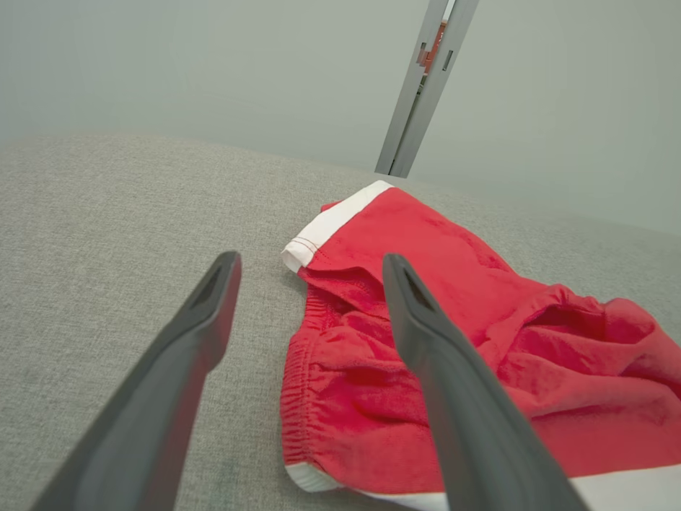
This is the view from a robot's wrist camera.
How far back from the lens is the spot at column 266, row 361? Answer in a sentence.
The range from the camera to the spot at column 266, row 361 is 19.7 cm.
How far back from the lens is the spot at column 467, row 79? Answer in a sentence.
The range from the camera to the spot at column 467, row 79 is 67.2 cm.
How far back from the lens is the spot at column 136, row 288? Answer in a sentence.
The range from the camera to the spot at column 136, row 288 is 20.9 cm.
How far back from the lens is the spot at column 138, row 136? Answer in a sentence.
The range from the camera to the spot at column 138, row 136 is 38.8 cm.
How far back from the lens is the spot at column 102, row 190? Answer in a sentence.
The range from the camera to the spot at column 102, row 190 is 27.8 cm.
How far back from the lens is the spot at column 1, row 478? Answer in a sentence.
The range from the camera to the spot at column 1, row 478 is 12.7 cm.
